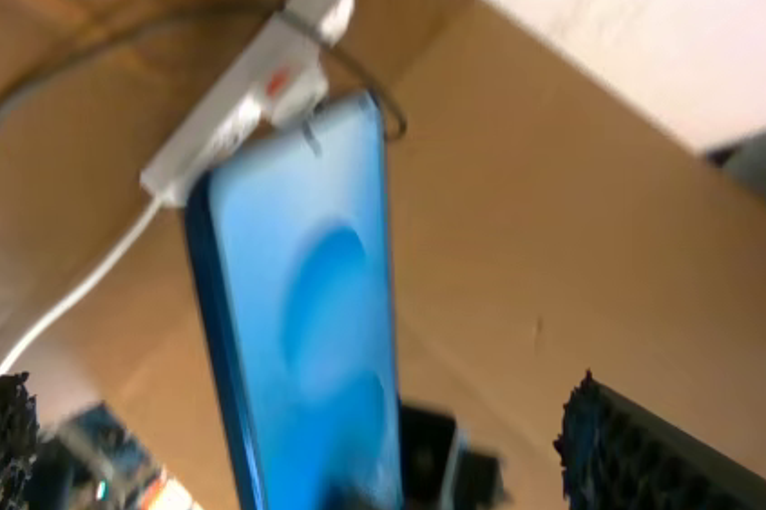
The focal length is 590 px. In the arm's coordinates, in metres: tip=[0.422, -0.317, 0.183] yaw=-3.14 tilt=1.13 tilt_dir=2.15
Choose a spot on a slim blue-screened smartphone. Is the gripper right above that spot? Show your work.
Slim blue-screened smartphone: pixel (287, 223)
Going straight down, the gripper lands: left of the picture
Offset right in the picture ≈ 0.025 m
Offset up in the picture ≈ -0.017 m
Picture right, in the arm's axes = (cos(yaw), sin(yaw)) = (cos(-3.14), sin(-3.14)) = (-1.000, -0.002)
Picture up, in the arm's axes = (-sin(yaw), cos(yaw)) = (0.002, -1.000)
Move = offset right * picture right + offset up * picture up = 0.025 * (-1.000, -0.002) + (-0.017) * (0.002, -1.000) = (-0.025, 0.017) m
Target = tip + move = (0.422, -0.317) + (-0.025, 0.017) = (0.397, -0.300) m
Length of the move = sqrt((-0.025)^2 + 0.017^2) = 0.030 m
Lined up (within 0.02 m)? 0.030 >= 0.02, so no
